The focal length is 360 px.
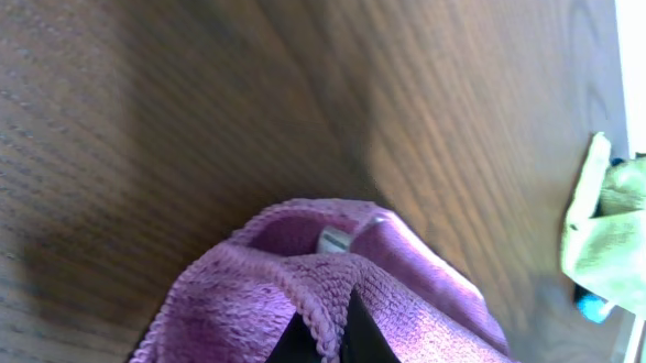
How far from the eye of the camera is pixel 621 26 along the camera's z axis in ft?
1.281

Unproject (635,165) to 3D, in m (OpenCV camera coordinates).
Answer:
(0.371, -0.019, 0.416)

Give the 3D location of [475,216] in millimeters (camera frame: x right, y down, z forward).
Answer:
(101, 23, 235)

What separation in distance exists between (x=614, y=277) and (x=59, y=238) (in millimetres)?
459

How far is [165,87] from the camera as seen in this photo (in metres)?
0.101

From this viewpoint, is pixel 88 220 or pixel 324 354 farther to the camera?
pixel 88 220

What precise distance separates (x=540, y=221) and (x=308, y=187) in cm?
27.4

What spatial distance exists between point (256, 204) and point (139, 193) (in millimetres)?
38

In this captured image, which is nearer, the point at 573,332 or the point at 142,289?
the point at 142,289

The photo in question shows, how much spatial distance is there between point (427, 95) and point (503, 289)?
0.638ft

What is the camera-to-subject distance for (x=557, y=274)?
380 mm

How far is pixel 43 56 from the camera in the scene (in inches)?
3.25

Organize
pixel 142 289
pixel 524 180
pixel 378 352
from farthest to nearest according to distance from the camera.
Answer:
pixel 524 180
pixel 142 289
pixel 378 352

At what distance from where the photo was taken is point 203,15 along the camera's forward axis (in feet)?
0.340

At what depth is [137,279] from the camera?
0.104 m

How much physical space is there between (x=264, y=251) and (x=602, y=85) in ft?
1.427

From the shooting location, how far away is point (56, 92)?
0.280ft

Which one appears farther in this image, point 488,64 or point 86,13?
point 488,64

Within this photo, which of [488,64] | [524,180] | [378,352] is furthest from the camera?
[524,180]

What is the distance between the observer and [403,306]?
5.81 inches

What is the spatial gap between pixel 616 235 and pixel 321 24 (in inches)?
15.49

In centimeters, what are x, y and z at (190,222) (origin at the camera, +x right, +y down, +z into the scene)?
(-4.1, 1.3, 11.2)

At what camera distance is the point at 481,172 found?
230mm
